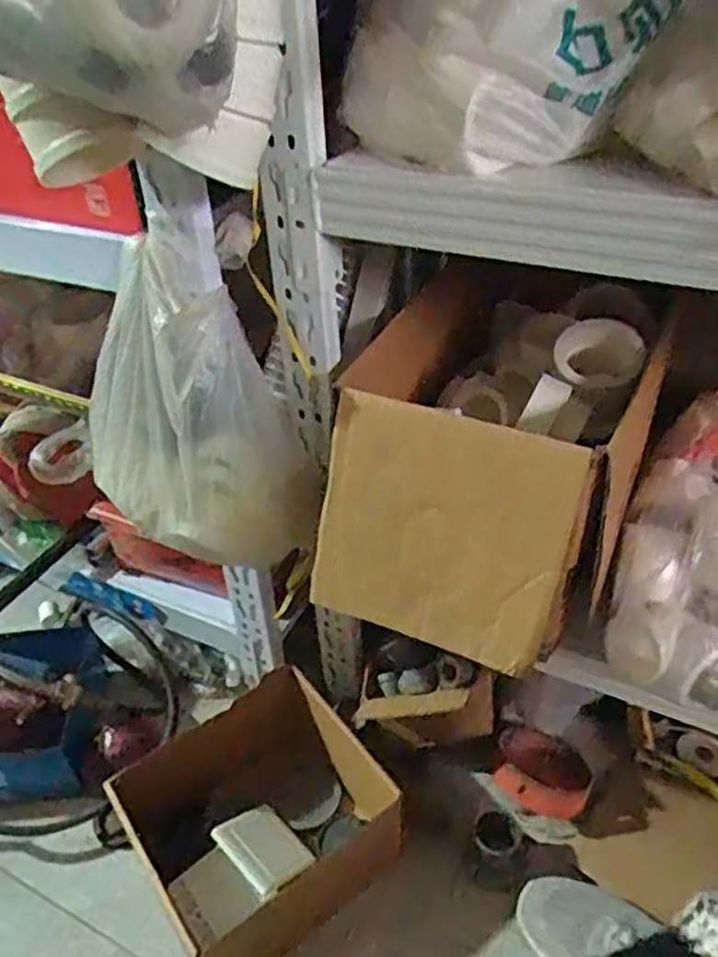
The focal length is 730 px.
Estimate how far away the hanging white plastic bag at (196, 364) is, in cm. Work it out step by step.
Edge pixels: (143, 153), (301, 549)
Real span ~ 38.5 cm
Apparent span = sqrt((301 - 143)**2 + (549 - 153)**2) = 426 px
Depth = focal length * real span / apparent span = 730 * 38.5 / 426 = 66.0 cm
